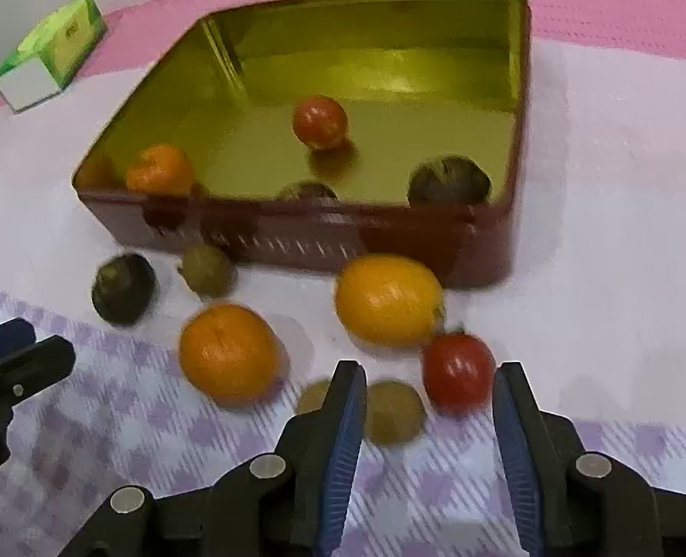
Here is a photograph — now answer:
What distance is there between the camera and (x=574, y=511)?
6.7 cm

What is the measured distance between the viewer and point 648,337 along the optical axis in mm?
160

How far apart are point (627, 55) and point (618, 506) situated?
296mm

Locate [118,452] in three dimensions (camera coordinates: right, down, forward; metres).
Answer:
(-0.110, 0.083, 0.201)

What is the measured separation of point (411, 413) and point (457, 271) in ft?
0.195

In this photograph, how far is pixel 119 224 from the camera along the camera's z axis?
0.806ft

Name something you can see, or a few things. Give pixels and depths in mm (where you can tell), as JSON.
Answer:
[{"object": "tomato", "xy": [459, 371], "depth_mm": 156}, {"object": "gold tin tray", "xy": [509, 131]}]

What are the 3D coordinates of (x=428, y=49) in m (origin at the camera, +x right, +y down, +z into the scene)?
(0.052, -0.151, 0.286)

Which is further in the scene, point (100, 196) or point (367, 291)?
point (100, 196)

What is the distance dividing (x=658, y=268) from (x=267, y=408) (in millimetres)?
178

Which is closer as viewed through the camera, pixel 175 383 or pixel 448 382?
pixel 448 382

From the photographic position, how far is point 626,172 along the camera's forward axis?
7.93 inches

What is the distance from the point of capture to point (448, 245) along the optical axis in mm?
171

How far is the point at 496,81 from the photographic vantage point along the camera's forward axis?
258 millimetres

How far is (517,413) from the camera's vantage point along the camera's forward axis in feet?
0.300

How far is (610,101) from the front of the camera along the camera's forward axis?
0.227 metres

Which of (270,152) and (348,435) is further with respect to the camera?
(270,152)

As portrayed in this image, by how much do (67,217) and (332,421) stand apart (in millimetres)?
298
